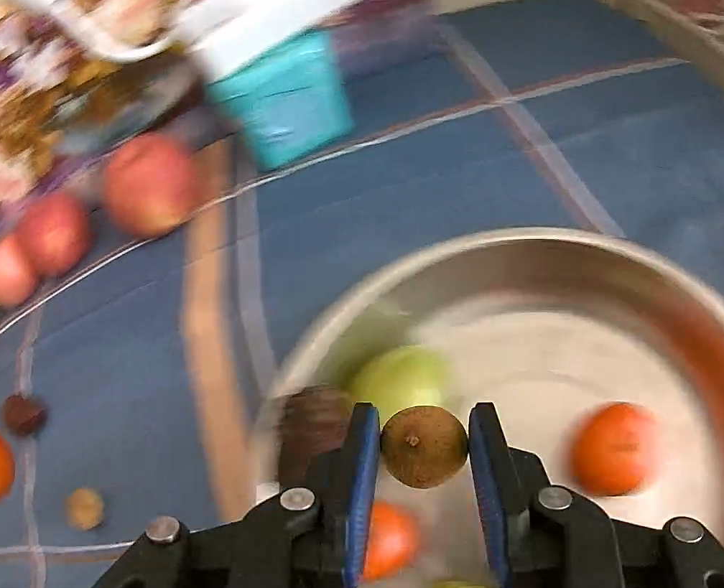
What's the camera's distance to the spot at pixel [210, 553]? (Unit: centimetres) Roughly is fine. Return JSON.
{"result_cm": 7}

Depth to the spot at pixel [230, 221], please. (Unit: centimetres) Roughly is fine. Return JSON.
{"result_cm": 29}

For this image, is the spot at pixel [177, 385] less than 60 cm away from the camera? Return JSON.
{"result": true}

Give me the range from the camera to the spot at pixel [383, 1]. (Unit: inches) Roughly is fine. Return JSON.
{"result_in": 12}

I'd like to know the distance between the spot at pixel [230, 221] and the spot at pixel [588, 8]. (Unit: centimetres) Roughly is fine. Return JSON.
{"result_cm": 39}

